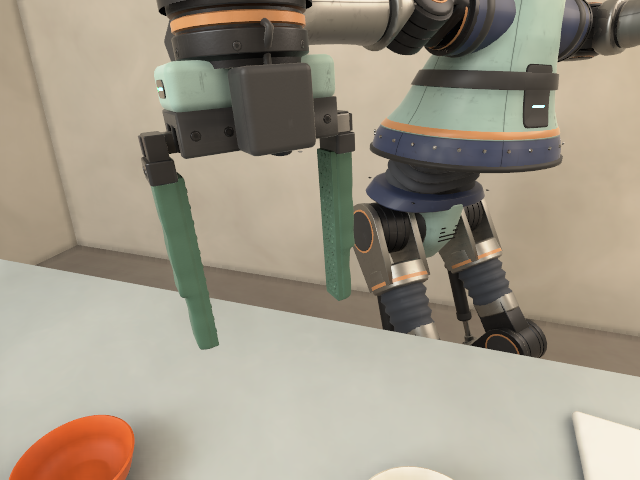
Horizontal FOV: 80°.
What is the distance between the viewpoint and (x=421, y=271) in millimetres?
840

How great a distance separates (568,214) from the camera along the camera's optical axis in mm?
1556

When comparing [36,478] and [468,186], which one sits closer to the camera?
[36,478]

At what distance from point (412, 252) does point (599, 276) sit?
47.91 inches

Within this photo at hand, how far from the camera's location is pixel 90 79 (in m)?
1.890

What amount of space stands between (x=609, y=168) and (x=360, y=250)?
1.180m

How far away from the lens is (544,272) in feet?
5.482

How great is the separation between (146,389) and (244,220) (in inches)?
63.63

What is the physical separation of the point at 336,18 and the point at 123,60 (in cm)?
173.9

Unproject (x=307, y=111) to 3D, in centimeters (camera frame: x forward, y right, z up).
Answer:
(16.8, -0.5, 5.6)

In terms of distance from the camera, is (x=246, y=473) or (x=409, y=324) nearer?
(x=246, y=473)

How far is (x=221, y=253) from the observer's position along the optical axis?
2.089 m

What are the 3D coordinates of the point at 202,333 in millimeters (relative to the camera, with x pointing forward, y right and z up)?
(214, -66, -52)

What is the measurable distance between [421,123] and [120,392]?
0.609 meters

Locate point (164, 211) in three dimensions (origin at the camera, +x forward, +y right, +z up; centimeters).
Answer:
(18.3, -7.4, 1.4)

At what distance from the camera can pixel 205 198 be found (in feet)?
6.497

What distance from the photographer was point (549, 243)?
1619mm

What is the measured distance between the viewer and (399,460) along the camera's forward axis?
32.4 cm

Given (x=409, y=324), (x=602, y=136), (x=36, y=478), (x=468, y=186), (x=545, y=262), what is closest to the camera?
(x=36, y=478)

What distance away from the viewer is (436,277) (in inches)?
71.36

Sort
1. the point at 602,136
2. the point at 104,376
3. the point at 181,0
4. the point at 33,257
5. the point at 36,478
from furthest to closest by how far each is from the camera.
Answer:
1. the point at 33,257
2. the point at 602,136
3. the point at 104,376
4. the point at 36,478
5. the point at 181,0

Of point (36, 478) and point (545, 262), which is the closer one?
point (36, 478)

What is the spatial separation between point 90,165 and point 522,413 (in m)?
2.322
